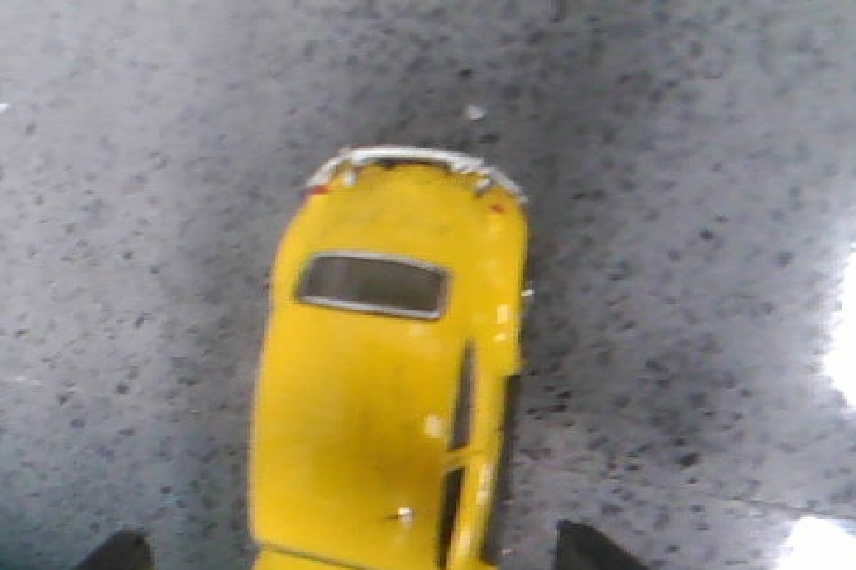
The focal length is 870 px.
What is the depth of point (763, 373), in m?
0.147
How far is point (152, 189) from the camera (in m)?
0.181
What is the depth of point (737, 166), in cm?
14.3
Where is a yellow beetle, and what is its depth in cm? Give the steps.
Position in the image: (390, 359)
Opposite edges: (253, 416), (500, 442)
Apparent size = √((500 − 253)² + (442 − 416)²) = 248 px
True size ≈ 4.1 cm
Distance from the camera = focal length × true size ÷ apparent size = 870 × 4.1 ÷ 248 = 14.4 cm
